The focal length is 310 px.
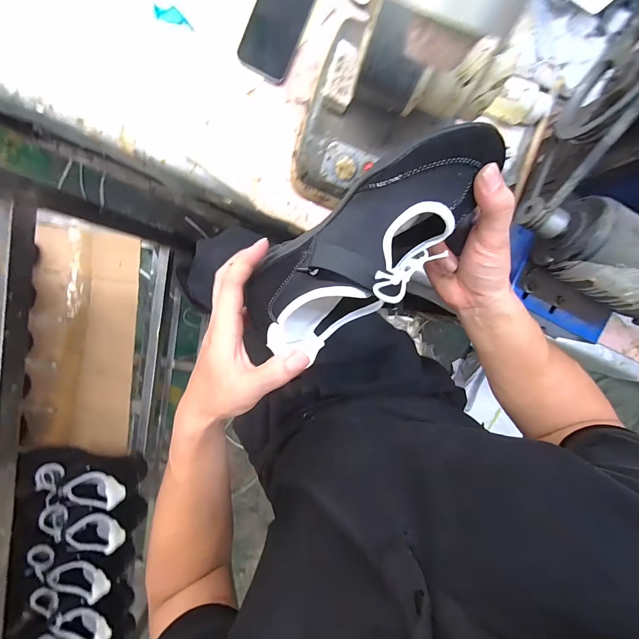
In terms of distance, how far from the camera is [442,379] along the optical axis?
48.4 cm

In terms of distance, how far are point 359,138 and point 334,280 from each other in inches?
10.42

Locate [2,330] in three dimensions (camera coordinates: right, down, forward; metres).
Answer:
(-0.323, 0.011, 0.312)

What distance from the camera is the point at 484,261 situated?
0.262m

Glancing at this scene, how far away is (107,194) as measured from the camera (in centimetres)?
108.6

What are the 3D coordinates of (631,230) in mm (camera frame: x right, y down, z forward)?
(304, -86, 298)

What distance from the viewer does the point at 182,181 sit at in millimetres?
466

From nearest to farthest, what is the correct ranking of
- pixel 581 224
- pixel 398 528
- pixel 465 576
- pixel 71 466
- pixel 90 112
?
pixel 465 576
pixel 398 528
pixel 581 224
pixel 90 112
pixel 71 466

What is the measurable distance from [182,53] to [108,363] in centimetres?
60.9

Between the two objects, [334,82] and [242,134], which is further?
[242,134]

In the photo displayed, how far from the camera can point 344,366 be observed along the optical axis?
482 mm

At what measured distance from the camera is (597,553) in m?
0.178

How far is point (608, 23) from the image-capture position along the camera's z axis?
0.439 meters

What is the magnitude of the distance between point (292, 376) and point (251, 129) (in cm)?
38.5

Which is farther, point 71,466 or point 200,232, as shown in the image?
point 200,232

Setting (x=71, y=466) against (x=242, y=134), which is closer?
(x=242, y=134)

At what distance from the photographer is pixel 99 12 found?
424 millimetres

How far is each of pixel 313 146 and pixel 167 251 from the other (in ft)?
1.401

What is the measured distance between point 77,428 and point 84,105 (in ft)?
2.142

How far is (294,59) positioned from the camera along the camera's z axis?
419mm

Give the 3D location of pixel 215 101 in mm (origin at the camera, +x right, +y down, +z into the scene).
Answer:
(-148, -308, 433)

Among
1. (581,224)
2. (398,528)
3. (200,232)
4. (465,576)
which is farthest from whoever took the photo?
(200,232)

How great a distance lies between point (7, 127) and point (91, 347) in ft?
2.851
